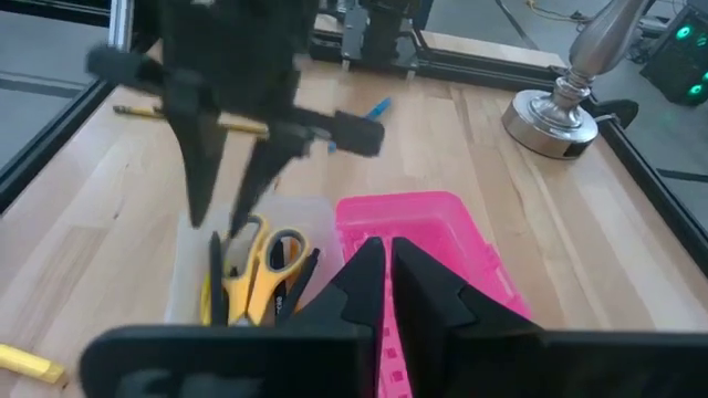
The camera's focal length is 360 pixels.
The z-distance from the camera to the surface at x=305, y=205 is three hundred thirty-three millimetres.
The camera is separated from the surface at x=474, y=18 by three thousand two hundred eighteen millimetres.
A straight line from the surface at x=199, y=45 to the surface at x=622, y=191 would be five hundred thirty-five millimetres long.
The surface at x=28, y=227 has a depth from the camera of three hundred nine millimetres.
Depth-wise, of the surface at x=622, y=191 and the surface at x=627, y=262, the nearer is the surface at x=627, y=262.
The depth of the surface at x=199, y=45 is one hundred seventy-one millimetres.
The surface at x=154, y=286 is at a depth of two hundred ninety millimetres.
The distance of the surface at x=305, y=205 from the surface at x=154, y=286 is about one hundred forty-two millimetres.
